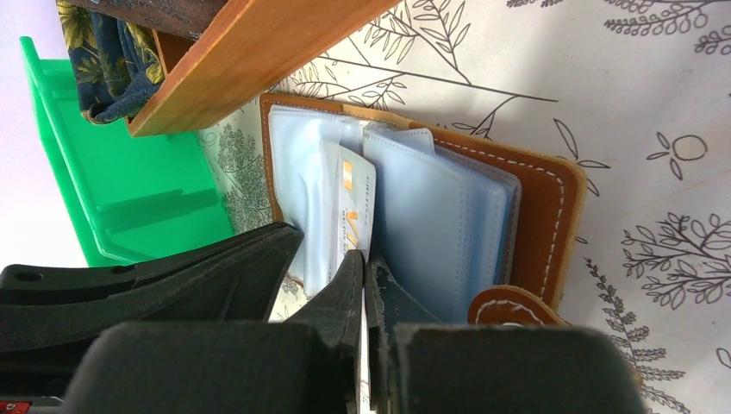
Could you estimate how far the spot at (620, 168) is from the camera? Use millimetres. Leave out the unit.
91
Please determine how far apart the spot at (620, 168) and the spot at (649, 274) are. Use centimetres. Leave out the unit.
2.8
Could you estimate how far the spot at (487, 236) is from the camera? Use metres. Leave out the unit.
0.101
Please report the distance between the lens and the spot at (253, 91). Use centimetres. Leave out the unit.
18.9
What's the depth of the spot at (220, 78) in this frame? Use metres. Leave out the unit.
0.156
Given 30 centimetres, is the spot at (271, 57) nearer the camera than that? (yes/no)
Yes
